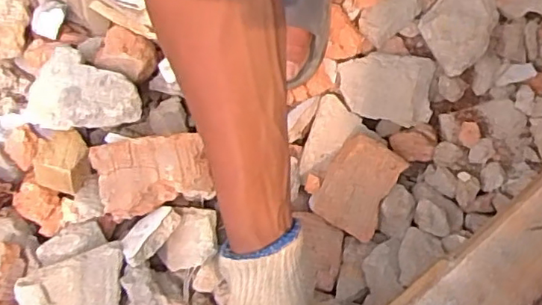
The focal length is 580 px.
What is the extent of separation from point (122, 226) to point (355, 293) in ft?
0.78

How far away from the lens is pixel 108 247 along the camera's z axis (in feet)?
1.75

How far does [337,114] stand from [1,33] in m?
0.34

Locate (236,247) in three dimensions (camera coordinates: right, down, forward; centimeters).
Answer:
(-2.2, 6.3, 38.6)

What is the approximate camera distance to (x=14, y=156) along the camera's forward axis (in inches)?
23.20

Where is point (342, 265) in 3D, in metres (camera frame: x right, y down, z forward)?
(0.066, 0.103, 0.527)

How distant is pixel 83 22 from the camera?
0.62m

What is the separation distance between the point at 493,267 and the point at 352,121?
0.721ft

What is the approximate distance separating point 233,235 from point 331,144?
193mm

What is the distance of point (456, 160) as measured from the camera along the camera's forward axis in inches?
20.63

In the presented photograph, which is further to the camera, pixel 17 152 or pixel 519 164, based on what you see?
pixel 17 152

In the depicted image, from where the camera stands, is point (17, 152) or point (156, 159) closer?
point (156, 159)

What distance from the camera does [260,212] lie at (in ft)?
1.23

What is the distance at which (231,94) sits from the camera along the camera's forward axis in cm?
34.7

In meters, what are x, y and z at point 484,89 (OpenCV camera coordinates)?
(0.205, -0.061, 0.539)

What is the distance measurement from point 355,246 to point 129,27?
30.8cm

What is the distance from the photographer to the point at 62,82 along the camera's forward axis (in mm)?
549

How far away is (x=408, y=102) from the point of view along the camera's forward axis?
0.53 metres

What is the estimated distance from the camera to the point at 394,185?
0.51m

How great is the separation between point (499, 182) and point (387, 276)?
13.5 cm

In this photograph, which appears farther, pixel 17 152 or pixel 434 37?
pixel 17 152
